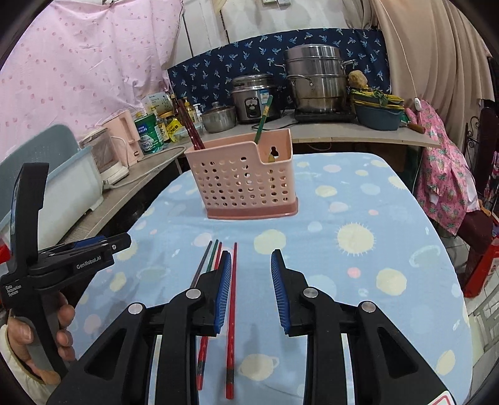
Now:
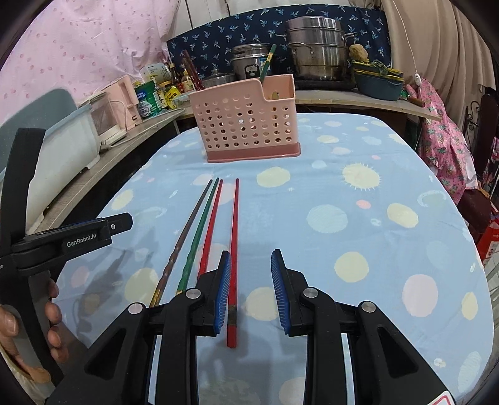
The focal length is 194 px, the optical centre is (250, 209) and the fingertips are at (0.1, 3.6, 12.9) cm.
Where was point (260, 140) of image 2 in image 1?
[258, 201]
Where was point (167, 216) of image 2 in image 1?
[171, 277]
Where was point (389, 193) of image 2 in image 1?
[381, 257]
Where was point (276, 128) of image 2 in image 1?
[273, 190]
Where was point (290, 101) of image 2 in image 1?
[287, 163]
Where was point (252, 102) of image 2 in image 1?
[248, 165]
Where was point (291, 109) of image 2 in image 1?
[288, 171]
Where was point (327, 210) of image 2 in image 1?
[318, 281]
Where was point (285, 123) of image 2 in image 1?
[282, 184]
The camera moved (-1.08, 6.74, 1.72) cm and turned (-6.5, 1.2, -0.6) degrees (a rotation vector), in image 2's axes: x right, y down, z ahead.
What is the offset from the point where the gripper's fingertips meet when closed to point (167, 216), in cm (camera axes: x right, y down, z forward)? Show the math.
Match in image 1: (171, 277)
Lens distortion: too large to triangulate
Depth ≈ 27.6 cm
Right of the camera ≈ -12.8 cm
Down from the camera ≈ 1.1 cm
From the fingertips = (right, down, depth) - fingertips = (-12.8, 1.1, 27.6) - (0.1, 3.6, 12.9) = (-12.9, -2.5, 14.7) cm
Between the fingers? no
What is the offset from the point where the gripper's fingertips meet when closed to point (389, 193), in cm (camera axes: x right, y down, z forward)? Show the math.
Match in image 1: (381, 257)
Lens distortion: too large to triangulate
Depth ≈ 22.1 cm
Right of the camera ≈ 19.6 cm
Down from the camera ≈ -2.2 cm
From the fingertips = (right, down, depth) - fingertips = (19.6, -2.2, 22.1) - (0.1, 3.6, 12.9) = (19.5, -5.8, 9.2) cm
Between the fingers? no
